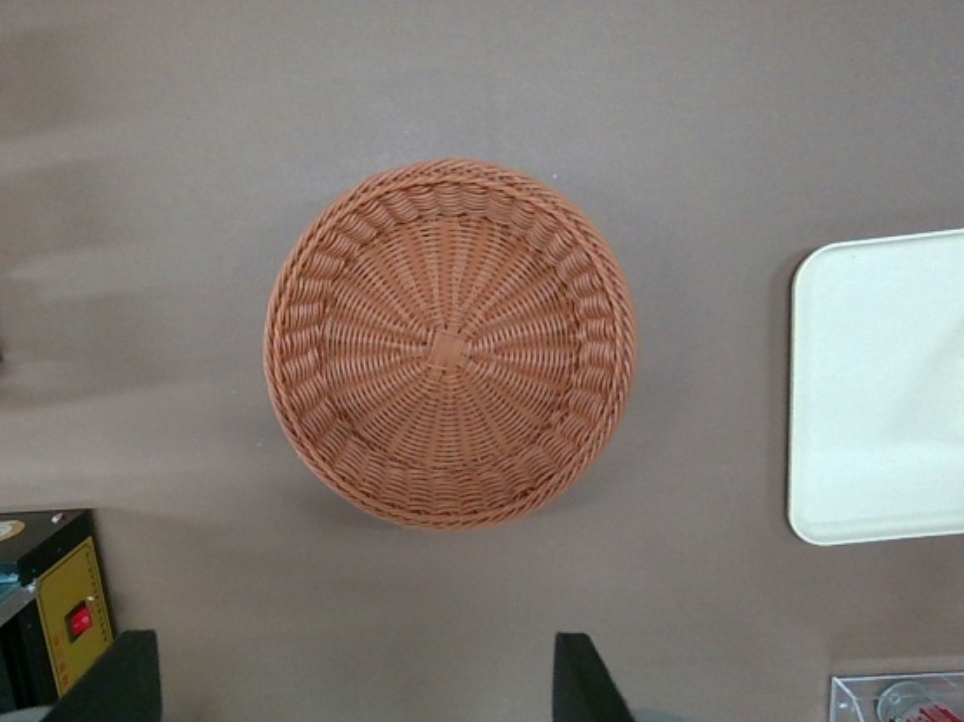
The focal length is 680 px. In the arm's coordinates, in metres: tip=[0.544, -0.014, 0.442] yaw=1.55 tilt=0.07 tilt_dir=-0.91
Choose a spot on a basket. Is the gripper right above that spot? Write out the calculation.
Basket: at (451, 343)
Where the gripper would land: (423, 383)
Error right in the image ≈ 0.024 m
Error up in the image ≈ 0.035 m
Image right, in the arm's axes = (cos(yaw), sin(yaw)) = (cos(1.55), sin(1.55)) = (0.021, 1.000)
Image up, in the arm's axes = (-sin(yaw), cos(yaw)) = (-1.000, 0.021)
Move = error right × image right + error up × image up = 0.024 × (0.021, 1.000) + 0.035 × (-1.000, 0.021) = (-0.034, 0.025) m
Target = tip + move = (0.544, -0.014) + (-0.034, 0.025) = (0.510, 0.011) m
Length of the move = √((-0.034)² + 0.025²) = 0.042 m
Lined up (within 0.02 m)? 0.042 ≥ 0.02, so no
